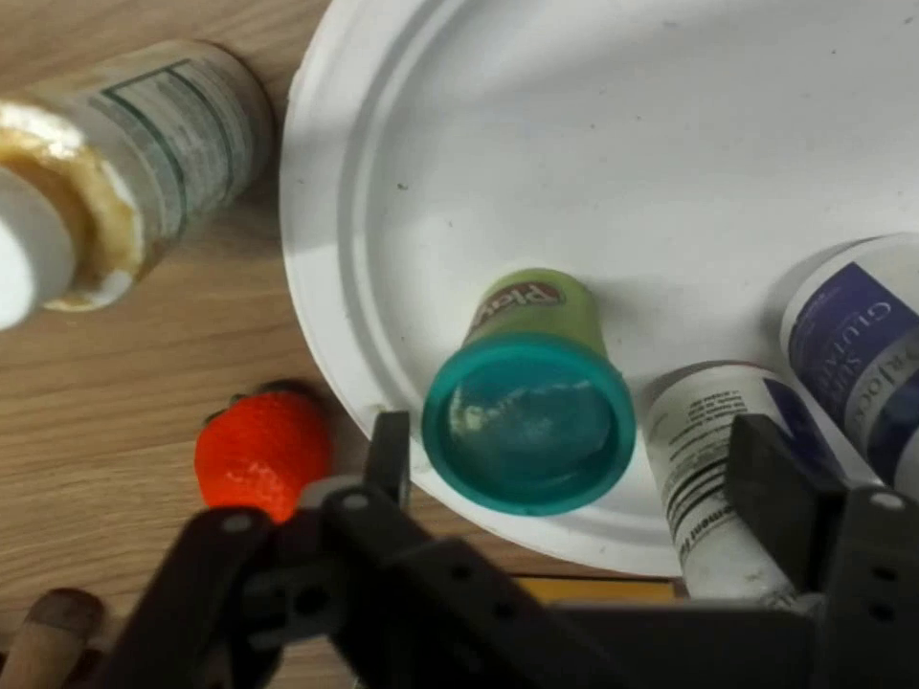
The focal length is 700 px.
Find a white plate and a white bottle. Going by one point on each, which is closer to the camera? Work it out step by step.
White plate: pixel (649, 144), depth ≈ 17.8 cm
White bottle: pixel (91, 164), depth ≈ 12.3 cm
Depths: 12.3 < 17.8
Closer to the camera: white bottle
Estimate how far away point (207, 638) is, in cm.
8.7
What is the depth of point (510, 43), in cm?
16.8
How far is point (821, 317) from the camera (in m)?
0.172
